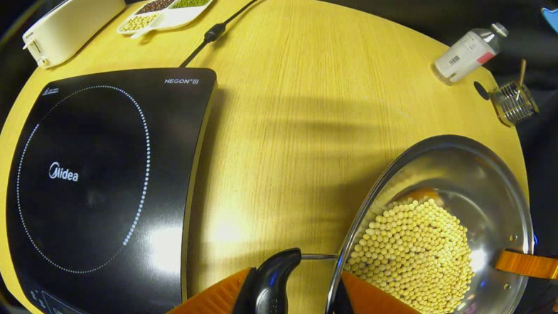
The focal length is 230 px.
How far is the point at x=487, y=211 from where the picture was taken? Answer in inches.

6.4 inches

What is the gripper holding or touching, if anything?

The black handle of a metal pan

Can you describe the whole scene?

A light wooden table holds a black Midea cooktop on the left and a metal pan full of pale, round beans or similar pieces on the right. A white appliance and a divided dish of dry foods sit near the top left, and a bottle lies or stands near the top right. Orange and black gripper parts show at the bottom edge.

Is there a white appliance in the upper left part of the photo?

Yes, there is.

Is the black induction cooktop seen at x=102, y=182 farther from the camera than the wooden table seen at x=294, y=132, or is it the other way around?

the wooden table

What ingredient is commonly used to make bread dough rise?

Yeast

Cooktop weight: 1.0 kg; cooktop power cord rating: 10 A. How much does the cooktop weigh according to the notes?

The cooktop weighs 1.0 kg according to the notes.

